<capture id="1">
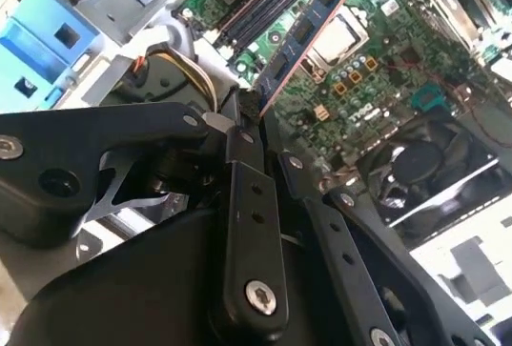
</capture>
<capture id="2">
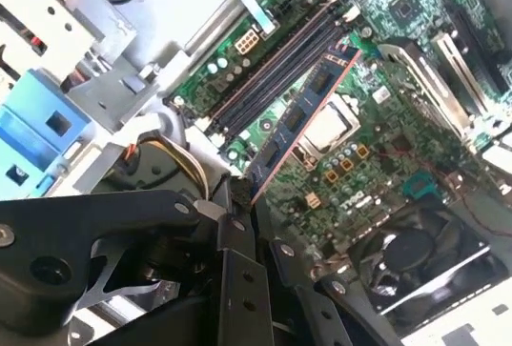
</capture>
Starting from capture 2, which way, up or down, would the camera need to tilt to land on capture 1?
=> down
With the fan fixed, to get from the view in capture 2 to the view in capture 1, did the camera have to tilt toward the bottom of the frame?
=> yes
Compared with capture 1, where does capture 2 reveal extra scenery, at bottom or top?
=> top
